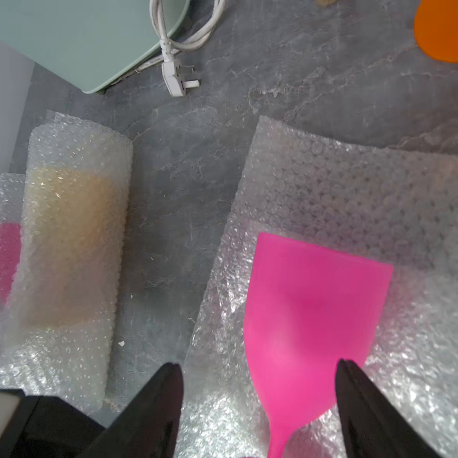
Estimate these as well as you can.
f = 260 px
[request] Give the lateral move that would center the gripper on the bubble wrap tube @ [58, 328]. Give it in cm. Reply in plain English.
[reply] Lining my fingers up with the bubble wrap tube @ [58, 328] takes a sideways move of 21.6 centimeters left.
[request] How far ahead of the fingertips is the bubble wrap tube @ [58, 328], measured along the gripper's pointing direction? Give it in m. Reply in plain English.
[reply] The axial distance from the jaws to the bubble wrap tube @ [58, 328] is 0.135 meters.
